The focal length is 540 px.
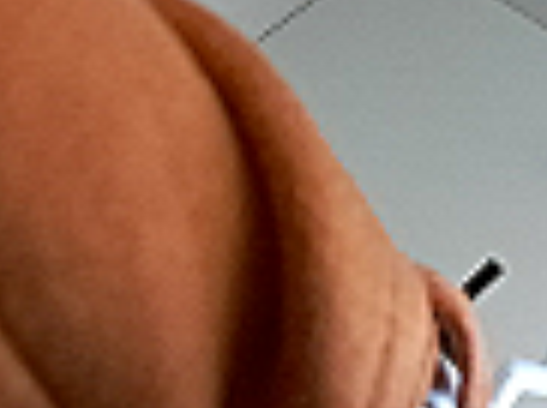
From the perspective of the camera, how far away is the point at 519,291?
0.286 metres

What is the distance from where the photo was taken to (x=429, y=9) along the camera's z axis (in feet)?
1.316

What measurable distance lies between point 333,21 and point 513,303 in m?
0.248

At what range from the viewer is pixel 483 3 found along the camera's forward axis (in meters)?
0.396

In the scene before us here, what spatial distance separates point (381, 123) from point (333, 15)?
0.357ft

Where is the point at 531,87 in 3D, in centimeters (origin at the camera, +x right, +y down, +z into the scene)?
(17.7, -8.1, 35.1)

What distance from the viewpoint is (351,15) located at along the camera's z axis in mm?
410

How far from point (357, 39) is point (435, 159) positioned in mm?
119

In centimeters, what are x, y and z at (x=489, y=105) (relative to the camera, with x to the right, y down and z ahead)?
(14.6, -6.8, 35.0)

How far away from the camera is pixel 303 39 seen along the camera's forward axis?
405mm

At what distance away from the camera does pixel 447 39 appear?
384 mm

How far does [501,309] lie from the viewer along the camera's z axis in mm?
283

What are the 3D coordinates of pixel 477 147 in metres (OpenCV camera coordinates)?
(0.132, -0.037, 0.336)

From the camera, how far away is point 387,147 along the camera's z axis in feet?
1.138

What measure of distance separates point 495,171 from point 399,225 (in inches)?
2.85

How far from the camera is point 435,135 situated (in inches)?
13.61
